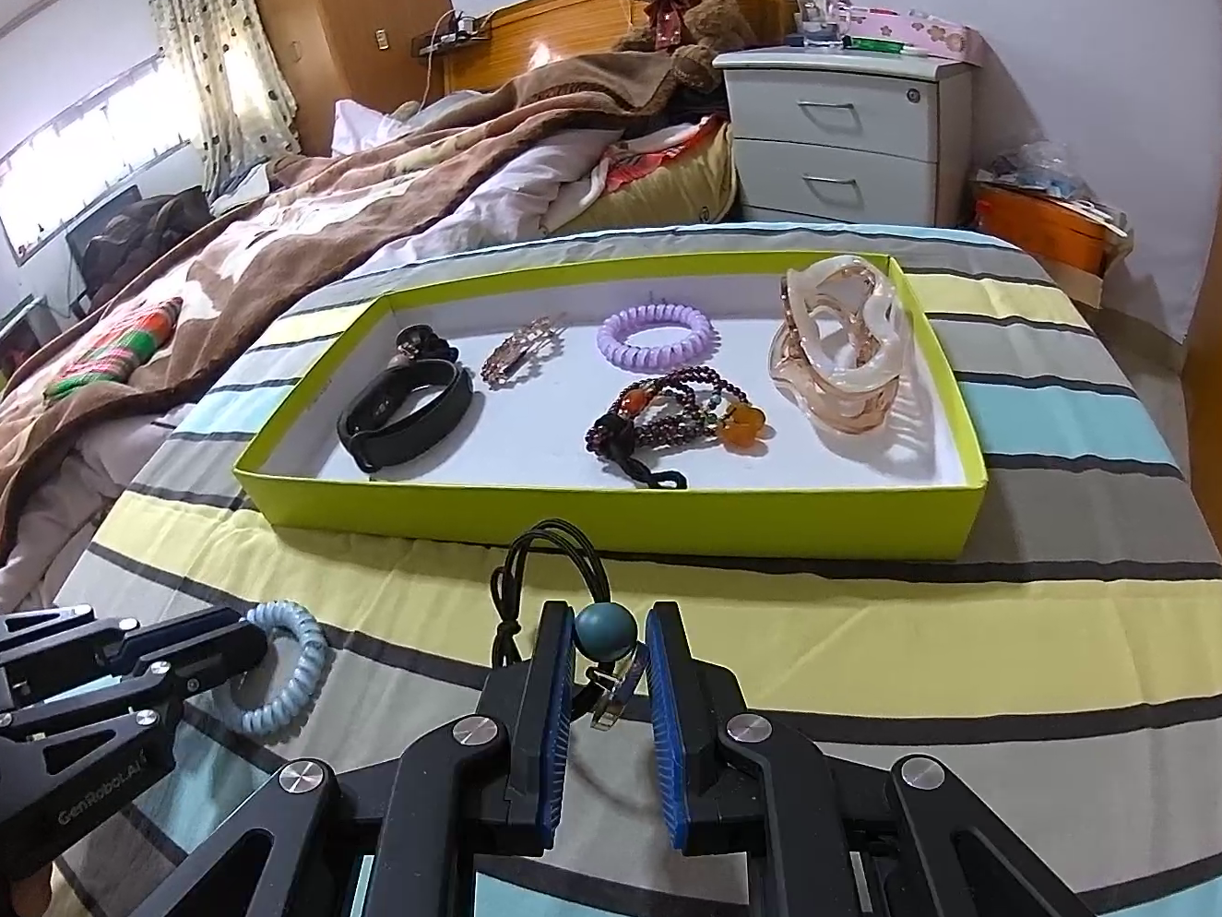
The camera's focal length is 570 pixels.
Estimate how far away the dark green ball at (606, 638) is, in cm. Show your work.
True size ≈ 1.2 cm
Edges: (606, 601), (606, 660)
Size in pixels = 660 - 601 = 59 px
Depth = focal length · true size / size in pixels = 570 · 1.2 / 59 = 11.6 cm
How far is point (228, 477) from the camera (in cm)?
26.5
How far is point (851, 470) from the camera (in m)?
0.185
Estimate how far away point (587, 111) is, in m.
0.817
